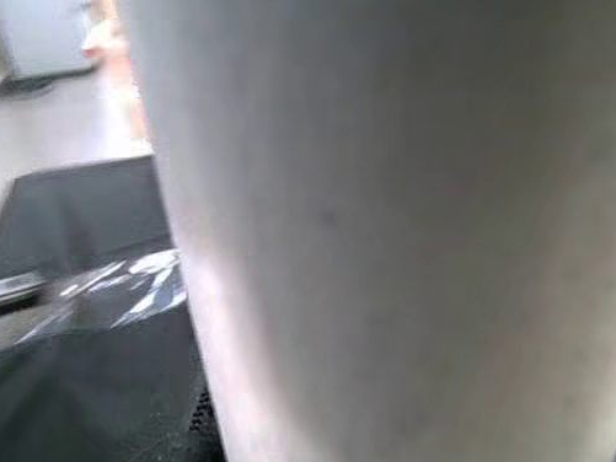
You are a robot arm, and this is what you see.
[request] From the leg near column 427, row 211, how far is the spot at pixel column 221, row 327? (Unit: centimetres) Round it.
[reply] Roughly 3 centimeters.
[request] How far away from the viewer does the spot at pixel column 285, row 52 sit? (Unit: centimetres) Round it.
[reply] Roughly 4 centimeters.
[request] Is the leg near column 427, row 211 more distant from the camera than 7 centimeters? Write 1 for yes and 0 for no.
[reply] 0
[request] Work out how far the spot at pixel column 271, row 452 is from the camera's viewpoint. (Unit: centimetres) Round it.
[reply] Roughly 6 centimeters.
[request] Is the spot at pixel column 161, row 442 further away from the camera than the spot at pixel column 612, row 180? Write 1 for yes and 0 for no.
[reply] 1
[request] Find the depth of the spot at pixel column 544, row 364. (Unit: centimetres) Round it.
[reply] Roughly 5 centimeters.
